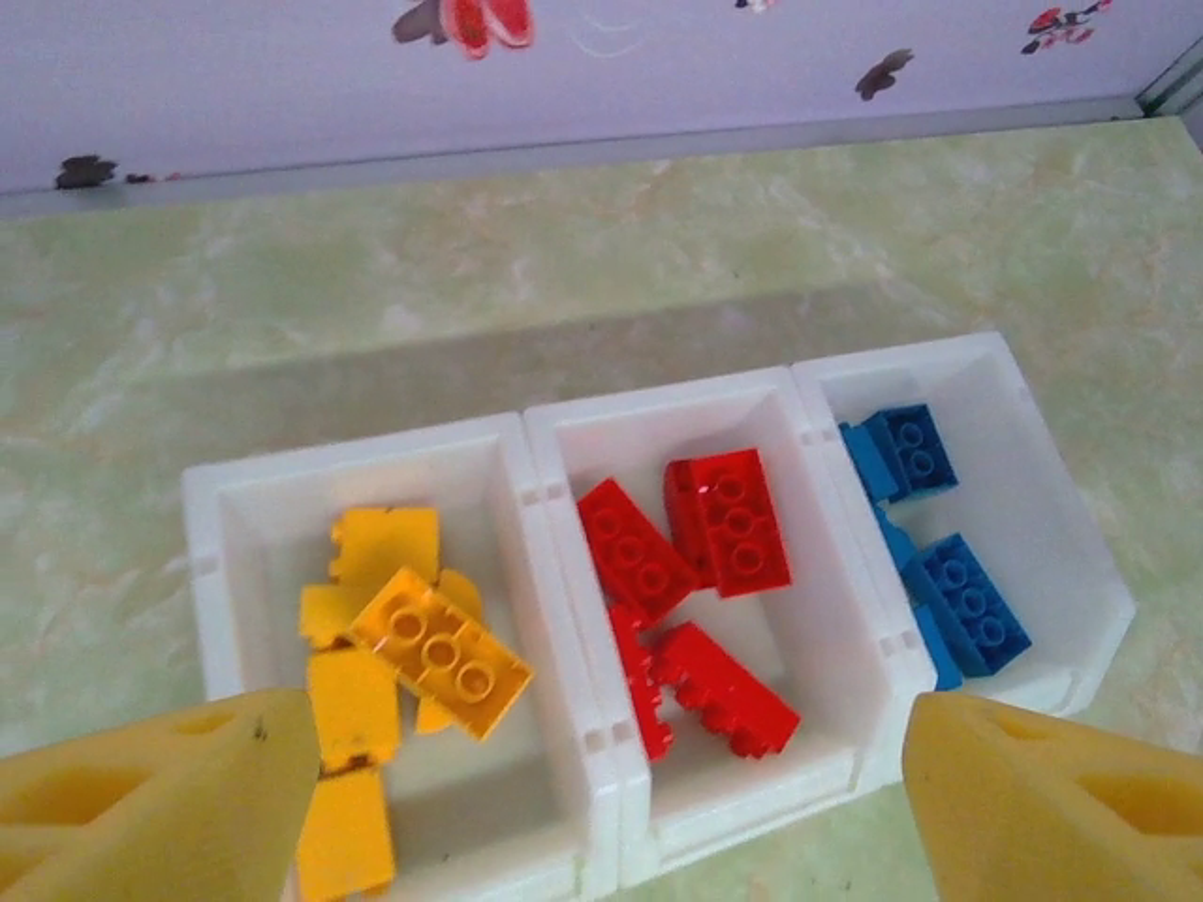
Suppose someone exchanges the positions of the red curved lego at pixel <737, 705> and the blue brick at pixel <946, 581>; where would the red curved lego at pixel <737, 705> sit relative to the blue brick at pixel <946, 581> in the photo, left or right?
right

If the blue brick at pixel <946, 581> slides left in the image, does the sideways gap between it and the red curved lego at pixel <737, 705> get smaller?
yes

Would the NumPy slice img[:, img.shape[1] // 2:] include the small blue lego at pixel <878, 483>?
yes

